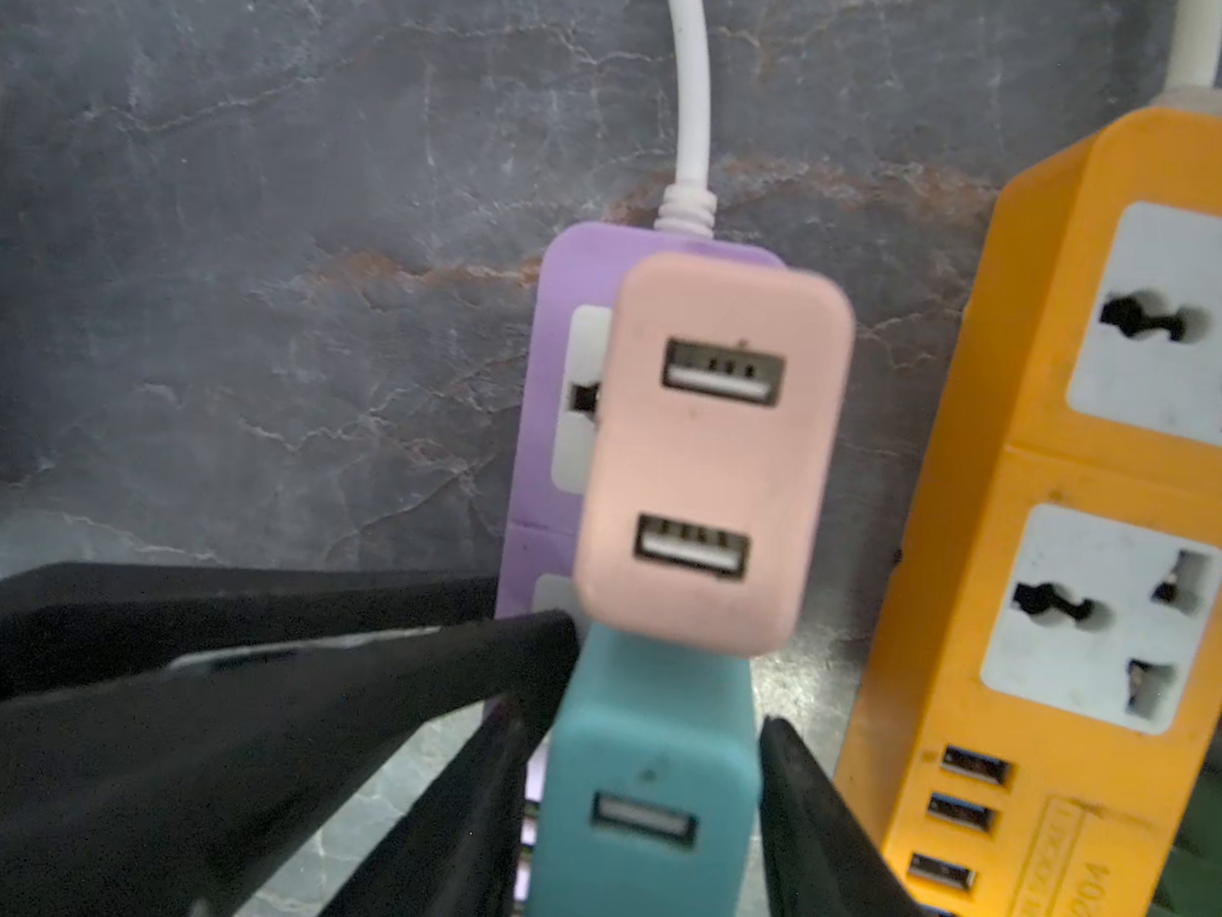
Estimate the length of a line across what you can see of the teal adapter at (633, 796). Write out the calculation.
True span: about 2.5 cm
Edges: (546, 783), (755, 816)
Apparent span = sqrt((755 - 546)^2 + (816 - 783)^2) = 212 px
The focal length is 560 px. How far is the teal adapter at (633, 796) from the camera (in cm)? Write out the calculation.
Distance = focal length * true span / apparent span = 560 * 2.5 / 212 = 6.6 cm
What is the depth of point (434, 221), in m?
0.139
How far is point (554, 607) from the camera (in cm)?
11.2
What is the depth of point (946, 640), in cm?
10.5
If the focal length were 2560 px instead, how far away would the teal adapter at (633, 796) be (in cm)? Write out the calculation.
Distance = focal length * true span / apparent span = 2560 * 2.5 / 212 = 30.2 cm
